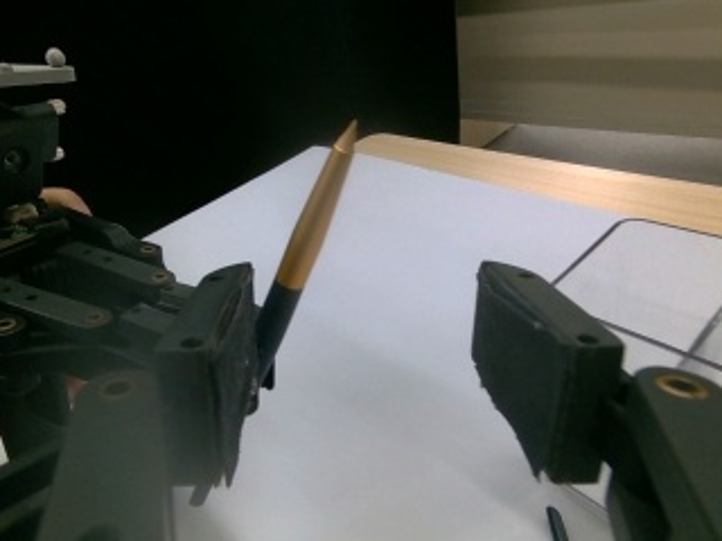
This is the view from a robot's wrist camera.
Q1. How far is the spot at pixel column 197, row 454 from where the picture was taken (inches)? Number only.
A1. 3

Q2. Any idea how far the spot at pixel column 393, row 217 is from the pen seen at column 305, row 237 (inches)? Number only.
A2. 13

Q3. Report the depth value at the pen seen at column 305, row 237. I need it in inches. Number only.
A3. 4

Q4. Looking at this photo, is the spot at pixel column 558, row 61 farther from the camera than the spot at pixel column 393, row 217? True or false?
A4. True

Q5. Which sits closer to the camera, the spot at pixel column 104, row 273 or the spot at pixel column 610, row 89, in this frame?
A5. spot at pixel column 104, row 273

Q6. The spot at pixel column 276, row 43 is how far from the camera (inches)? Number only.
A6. 42

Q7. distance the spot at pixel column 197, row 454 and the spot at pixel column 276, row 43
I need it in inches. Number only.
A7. 45

